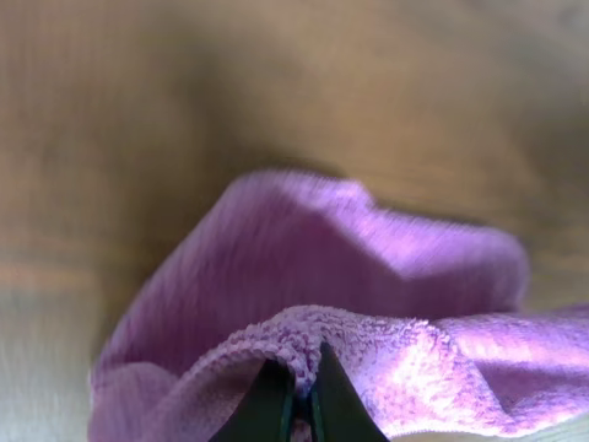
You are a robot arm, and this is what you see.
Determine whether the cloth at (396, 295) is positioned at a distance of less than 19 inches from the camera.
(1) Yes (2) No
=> (1)
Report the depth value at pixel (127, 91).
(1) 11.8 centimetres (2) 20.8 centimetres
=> (2)
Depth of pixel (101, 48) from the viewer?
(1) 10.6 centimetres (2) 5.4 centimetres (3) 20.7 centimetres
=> (3)
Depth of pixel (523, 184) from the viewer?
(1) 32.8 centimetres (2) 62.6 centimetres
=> (1)
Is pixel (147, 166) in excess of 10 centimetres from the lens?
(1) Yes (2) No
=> (1)
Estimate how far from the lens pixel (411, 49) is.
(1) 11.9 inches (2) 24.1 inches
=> (1)
